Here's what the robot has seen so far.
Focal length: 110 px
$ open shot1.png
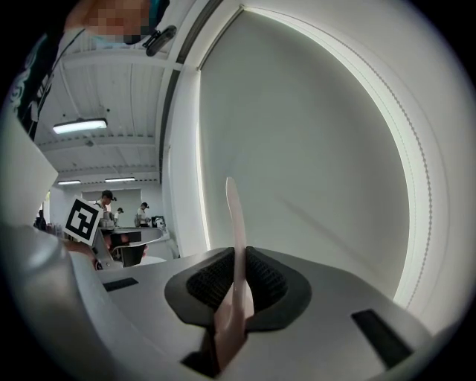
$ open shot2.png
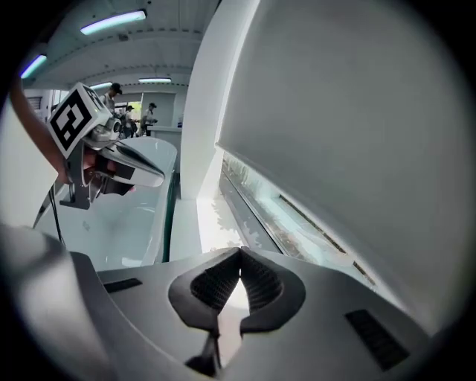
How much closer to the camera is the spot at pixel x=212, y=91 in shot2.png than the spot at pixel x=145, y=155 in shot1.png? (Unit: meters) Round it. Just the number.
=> 2.5
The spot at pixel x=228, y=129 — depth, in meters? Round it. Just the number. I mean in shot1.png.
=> 0.4
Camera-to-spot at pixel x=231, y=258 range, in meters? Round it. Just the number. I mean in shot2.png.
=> 0.1
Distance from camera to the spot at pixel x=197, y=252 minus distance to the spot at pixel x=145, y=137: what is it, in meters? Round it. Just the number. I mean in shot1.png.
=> -1.6
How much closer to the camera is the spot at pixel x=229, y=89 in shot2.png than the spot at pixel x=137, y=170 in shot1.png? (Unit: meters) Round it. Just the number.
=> 2.9
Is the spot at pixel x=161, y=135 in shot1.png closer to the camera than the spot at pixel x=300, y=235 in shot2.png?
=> no
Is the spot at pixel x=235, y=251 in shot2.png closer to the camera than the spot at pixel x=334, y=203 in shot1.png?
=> yes
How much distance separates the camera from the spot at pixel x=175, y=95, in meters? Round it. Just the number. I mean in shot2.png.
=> 3.6
